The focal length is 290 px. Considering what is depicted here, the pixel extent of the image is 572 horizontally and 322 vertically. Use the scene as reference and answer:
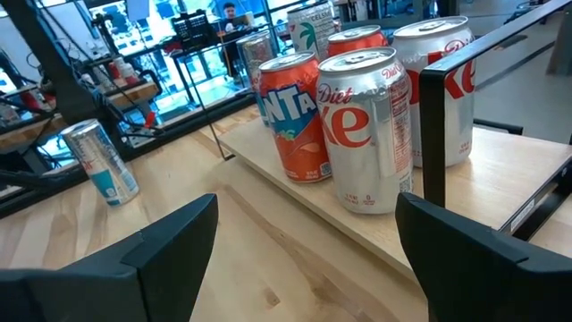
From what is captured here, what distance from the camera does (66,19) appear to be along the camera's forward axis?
234.6 cm

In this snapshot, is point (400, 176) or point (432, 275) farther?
point (400, 176)

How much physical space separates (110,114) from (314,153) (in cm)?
49.8

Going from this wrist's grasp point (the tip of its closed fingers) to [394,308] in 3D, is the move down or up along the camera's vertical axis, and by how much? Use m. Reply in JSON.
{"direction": "down", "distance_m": 0.097}

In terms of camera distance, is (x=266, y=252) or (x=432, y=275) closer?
(x=432, y=275)

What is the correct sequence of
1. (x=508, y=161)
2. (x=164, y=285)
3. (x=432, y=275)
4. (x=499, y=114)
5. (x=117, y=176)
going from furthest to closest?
(x=499, y=114)
(x=117, y=176)
(x=508, y=161)
(x=432, y=275)
(x=164, y=285)

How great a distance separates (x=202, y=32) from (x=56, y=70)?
7.868 ft

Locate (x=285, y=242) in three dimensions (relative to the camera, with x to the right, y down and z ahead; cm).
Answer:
(0.0, 9.0, 31.4)

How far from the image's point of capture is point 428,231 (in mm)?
92

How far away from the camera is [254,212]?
14.68 inches

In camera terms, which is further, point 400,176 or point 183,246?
point 400,176

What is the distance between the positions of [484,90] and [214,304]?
273.2 cm

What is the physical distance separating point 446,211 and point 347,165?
13.6 cm

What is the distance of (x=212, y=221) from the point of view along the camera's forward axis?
0.099 meters

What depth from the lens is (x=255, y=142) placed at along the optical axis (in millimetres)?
452

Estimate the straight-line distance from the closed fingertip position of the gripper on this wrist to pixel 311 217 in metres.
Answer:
0.233

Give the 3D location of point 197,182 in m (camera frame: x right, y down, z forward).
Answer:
(-0.144, 0.038, 0.481)

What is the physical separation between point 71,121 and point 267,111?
47.1 centimetres

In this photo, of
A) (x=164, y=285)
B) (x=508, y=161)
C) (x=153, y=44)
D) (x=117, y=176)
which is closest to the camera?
(x=164, y=285)

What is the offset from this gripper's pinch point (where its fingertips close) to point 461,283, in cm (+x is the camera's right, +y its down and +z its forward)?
(3.7, 1.5, -3.0)

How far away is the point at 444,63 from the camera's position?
0.492 feet

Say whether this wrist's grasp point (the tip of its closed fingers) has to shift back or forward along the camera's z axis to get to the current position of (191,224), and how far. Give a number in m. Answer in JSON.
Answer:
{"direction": "back", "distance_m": 0.027}

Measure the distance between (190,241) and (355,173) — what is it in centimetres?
16.8

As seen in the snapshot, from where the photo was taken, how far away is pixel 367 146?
212 mm

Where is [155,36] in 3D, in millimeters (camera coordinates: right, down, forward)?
(-1247, -1166, 2785)

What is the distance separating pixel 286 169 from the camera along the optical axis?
1.057 feet

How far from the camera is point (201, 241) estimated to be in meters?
0.090
